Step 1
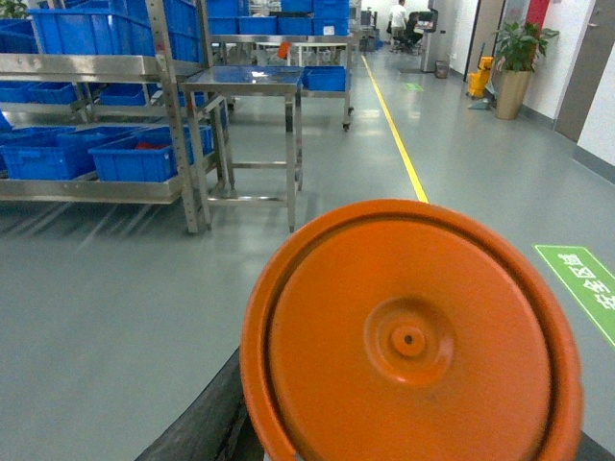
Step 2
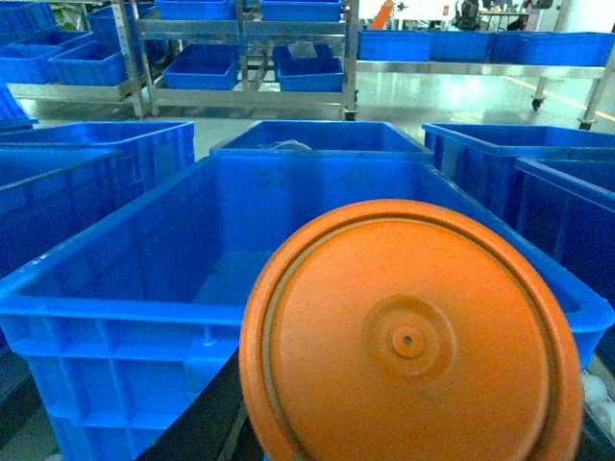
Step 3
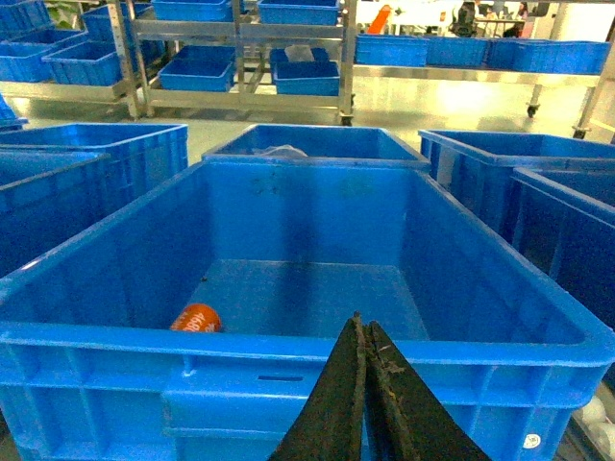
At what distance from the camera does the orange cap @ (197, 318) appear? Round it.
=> 0.41 m
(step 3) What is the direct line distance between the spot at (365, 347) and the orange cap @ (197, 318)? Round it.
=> 0.36 m
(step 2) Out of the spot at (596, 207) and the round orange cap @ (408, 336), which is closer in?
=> The round orange cap @ (408, 336)
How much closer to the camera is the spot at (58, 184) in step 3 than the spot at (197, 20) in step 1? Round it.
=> 1.67 m
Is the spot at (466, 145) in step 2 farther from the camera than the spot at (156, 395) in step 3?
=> Yes
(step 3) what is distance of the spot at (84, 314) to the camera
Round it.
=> 0.27 m
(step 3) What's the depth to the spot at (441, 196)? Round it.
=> 0.43 m
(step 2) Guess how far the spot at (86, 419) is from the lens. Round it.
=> 0.22 m
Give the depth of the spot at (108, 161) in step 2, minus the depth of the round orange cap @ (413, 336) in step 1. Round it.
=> 0.51 m
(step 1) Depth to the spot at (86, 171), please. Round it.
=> 1.98 m
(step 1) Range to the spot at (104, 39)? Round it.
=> 1.51 m
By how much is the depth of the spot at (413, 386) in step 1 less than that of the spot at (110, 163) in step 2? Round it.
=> 0.51 m
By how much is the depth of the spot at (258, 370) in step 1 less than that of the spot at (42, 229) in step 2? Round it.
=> 0.37 m
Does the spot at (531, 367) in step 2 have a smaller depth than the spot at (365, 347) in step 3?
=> Yes
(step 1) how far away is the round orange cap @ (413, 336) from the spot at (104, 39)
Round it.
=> 1.85 m
